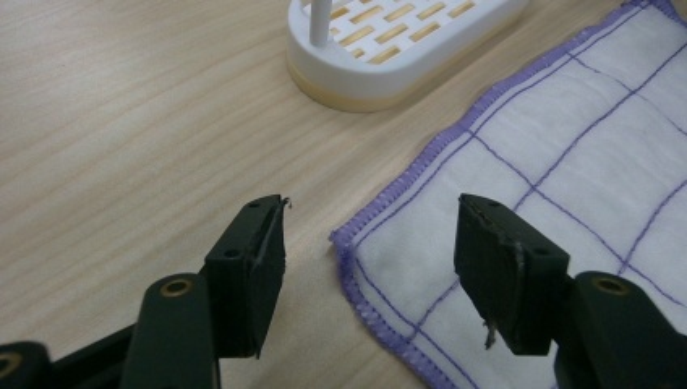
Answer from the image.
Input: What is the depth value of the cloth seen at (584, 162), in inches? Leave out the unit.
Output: 6.4
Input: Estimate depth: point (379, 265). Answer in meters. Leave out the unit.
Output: 0.130
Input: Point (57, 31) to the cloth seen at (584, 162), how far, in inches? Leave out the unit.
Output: 10.1
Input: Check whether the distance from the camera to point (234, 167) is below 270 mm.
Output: yes
